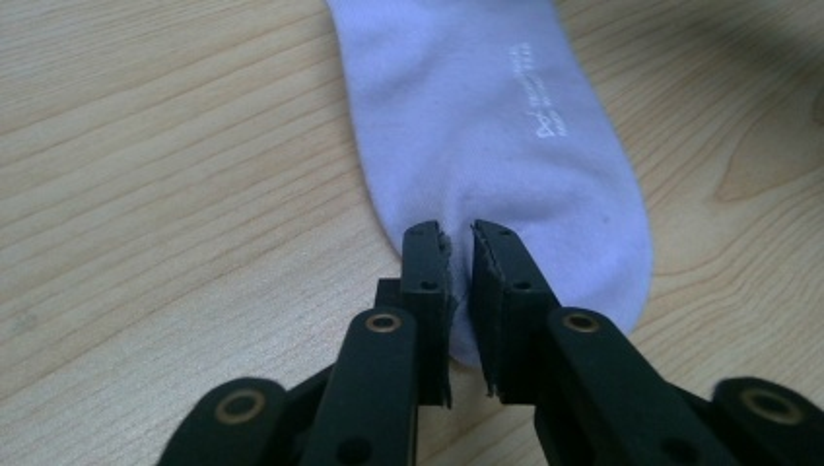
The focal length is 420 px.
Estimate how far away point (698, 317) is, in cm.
11.7
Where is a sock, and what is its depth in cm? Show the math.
Location: (490, 146)
Edge pixels: (369, 189), (614, 136)
Apparent size = √((614 − 369)² + (189 − 136)²) = 251 px
Real size ≈ 7.1 cm
Depth = focal length × real size / apparent size = 420 × 7.1 / 251 = 11.9 cm
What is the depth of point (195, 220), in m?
0.119
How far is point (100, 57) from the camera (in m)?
0.139
